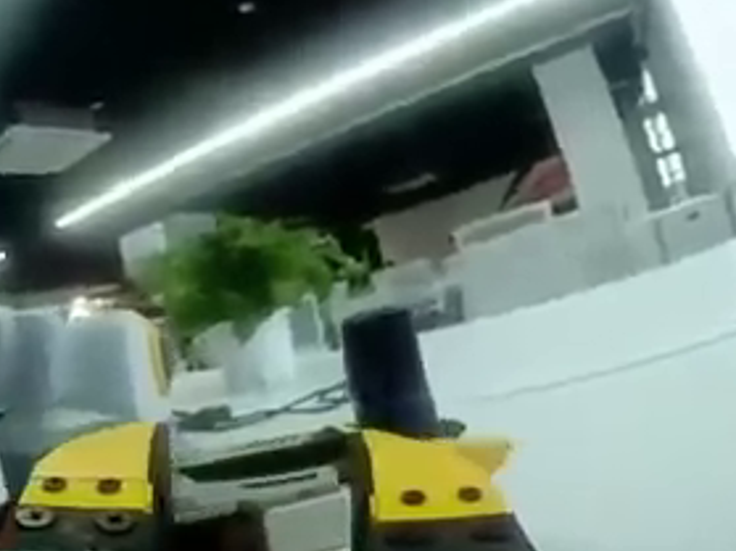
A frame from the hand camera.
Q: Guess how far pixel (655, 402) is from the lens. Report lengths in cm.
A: Around 35.1 cm.
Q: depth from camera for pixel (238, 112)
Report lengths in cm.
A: Around 416.7 cm.
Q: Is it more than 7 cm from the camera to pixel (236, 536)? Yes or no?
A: Yes.
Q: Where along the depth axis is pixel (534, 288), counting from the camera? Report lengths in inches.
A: Around 55.8 in.
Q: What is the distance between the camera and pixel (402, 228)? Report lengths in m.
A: Around 5.409 m.
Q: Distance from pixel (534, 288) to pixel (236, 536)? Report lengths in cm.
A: Around 133.7 cm.
